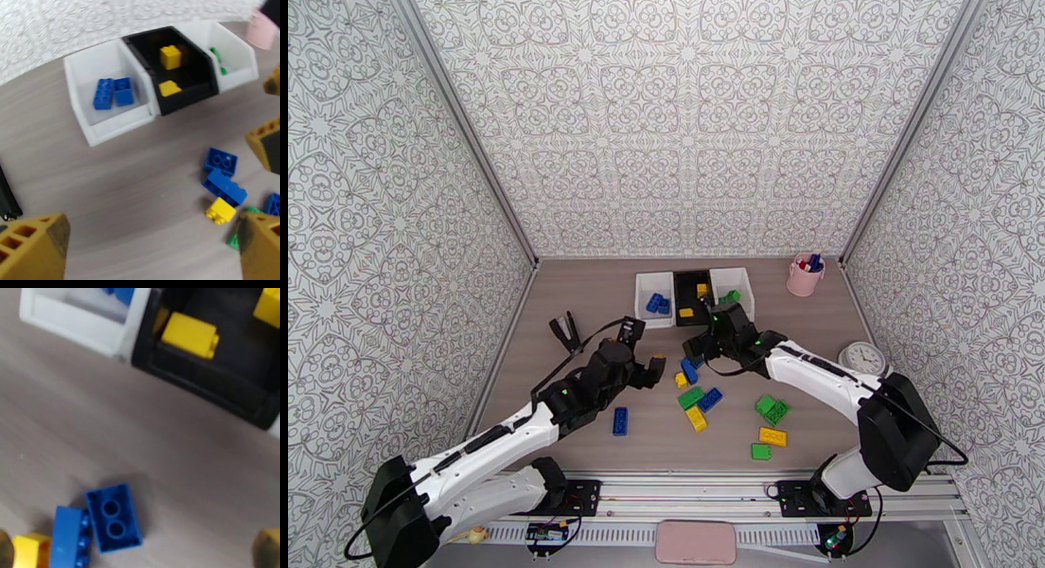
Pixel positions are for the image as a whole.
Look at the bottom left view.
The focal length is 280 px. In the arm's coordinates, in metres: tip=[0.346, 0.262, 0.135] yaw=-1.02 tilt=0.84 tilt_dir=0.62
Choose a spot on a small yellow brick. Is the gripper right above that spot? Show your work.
Small yellow brick: at (30, 556)
Where the gripper would land: (151, 529)
Offset right in the picture ≈ -0.087 m
Offset up in the picture ≈ -0.024 m
Picture right, in the arm's axes = (cos(yaw), sin(yaw)) = (cos(-1.02), sin(-1.02)) = (0.523, -0.852)
Picture up, in the arm's axes = (-sin(yaw), cos(yaw)) = (0.852, 0.523)
Move = offset right × picture right + offset up × picture up = -0.087 × (0.523, -0.852) + (-0.024) × (0.852, 0.523) = (-0.066, 0.062) m
New position = tip + move = (0.346, 0.262) + (-0.066, 0.062) = (0.280, 0.324) m
Distance to move = √((-0.066)² + 0.062²) = 0.091 m
Lined up (within 0.02 m)? 0.091 ≥ 0.02, so no
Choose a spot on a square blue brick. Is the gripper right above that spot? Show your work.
Square blue brick: at (114, 518)
Where the gripper would land: (151, 529)
Offset right in the picture ≈ -0.026 m
Offset up in the picture ≈ 0.009 m
Picture right, in the arm's axes = (cos(yaw), sin(yaw)) = (cos(-1.02), sin(-1.02)) = (0.523, -0.852)
Picture up, in the arm's axes = (-sin(yaw), cos(yaw)) = (0.852, 0.523)
Move = offset right × picture right + offset up × picture up = -0.026 × (0.523, -0.852) + 0.009 × (0.852, 0.523) = (-0.006, 0.027) m
New position = tip + move = (0.346, 0.262) + (-0.006, 0.027) = (0.340, 0.289) m
Distance to move = √((-0.006)² + 0.027²) = 0.028 m
Lined up (within 0.02 m)? 0.028 ≥ 0.02, so no
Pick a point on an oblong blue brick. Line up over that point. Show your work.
Oblong blue brick: at (69, 547)
Where the gripper would land: (151, 529)
Offset right in the picture ≈ -0.056 m
Offset up in the picture ≈ -0.013 m
Picture right, in the arm's axes = (cos(yaw), sin(yaw)) = (cos(-1.02), sin(-1.02)) = (0.523, -0.852)
Picture up, in the arm's axes = (-sin(yaw), cos(yaw)) = (0.852, 0.523)
Move = offset right × picture right + offset up × picture up = -0.056 × (0.523, -0.852) + (-0.013) × (0.852, 0.523) = (-0.040, 0.041) m
New position = tip + move = (0.346, 0.262) + (-0.040, 0.041) = (0.306, 0.303) m
Distance to move = √((-0.040)² + 0.041²) = 0.057 m
Already lined up (within 0.02 m)? 0.057 ≥ 0.02, so no
